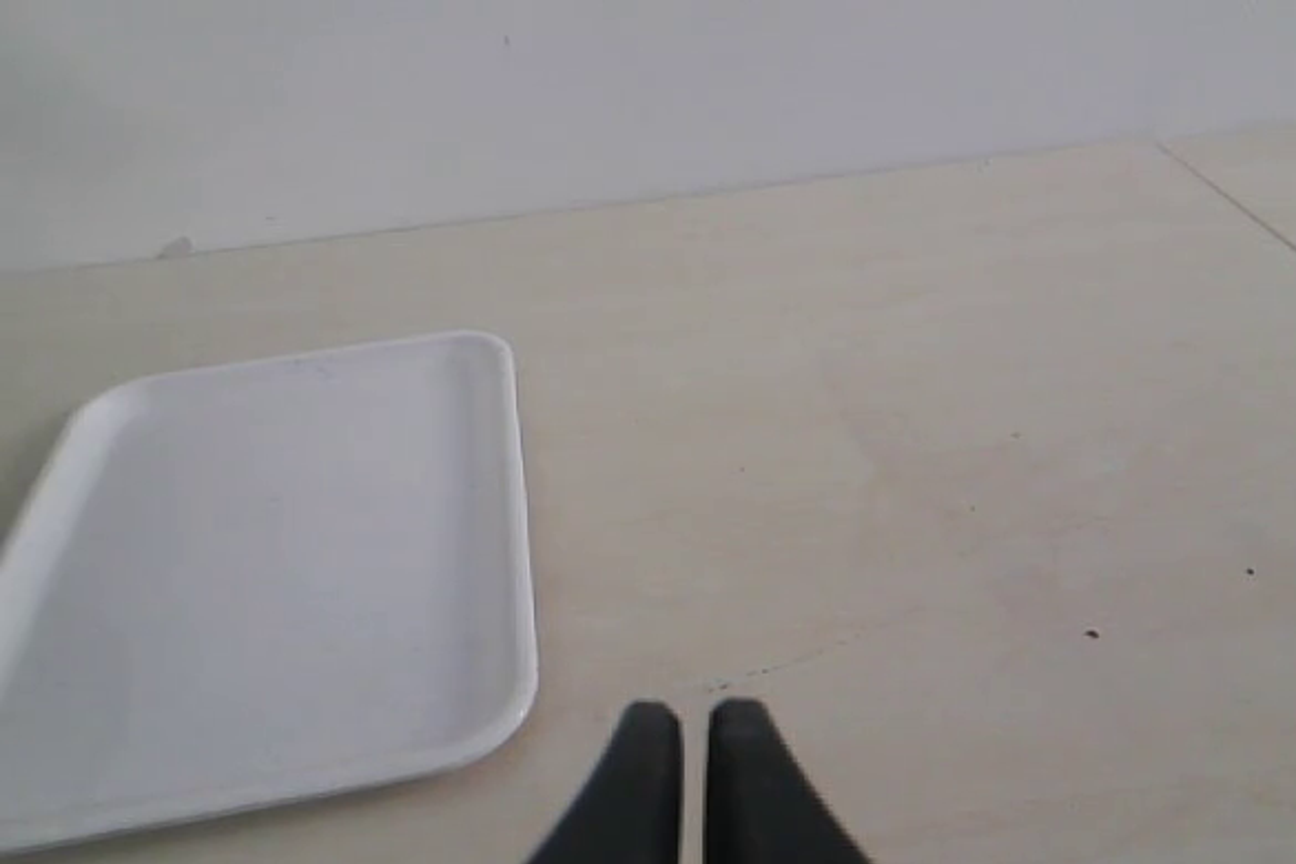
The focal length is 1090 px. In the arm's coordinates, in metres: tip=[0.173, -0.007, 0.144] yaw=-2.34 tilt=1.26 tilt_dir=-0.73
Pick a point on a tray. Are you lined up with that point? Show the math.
Tray: pixel (264, 579)
Spot straight below the gripper: below the image
Gap right in the image ≈ -0.174 m
Gap up in the image ≈ 0.217 m
Image right, in the arm's axes = (cos(yaw), sin(yaw)) = (cos(-2.34), sin(-2.34)) = (-0.696, -0.718)
Image up, in the arm's axes = (-sin(yaw), cos(yaw)) = (0.718, -0.696)
Move = gap right · image right + gap up · image up = -0.174 · (-0.696, -0.718) + 0.217 · (0.718, -0.696) = (0.277, -0.026) m
Target = tip + move = (0.173, -0.007) + (0.277, -0.026) = (0.450, -0.033) m
Length of the move = √(0.277² + (-0.026)²) = 0.278 m
Lined up (within 0.02 m)? 0.278 ≥ 0.02, so no
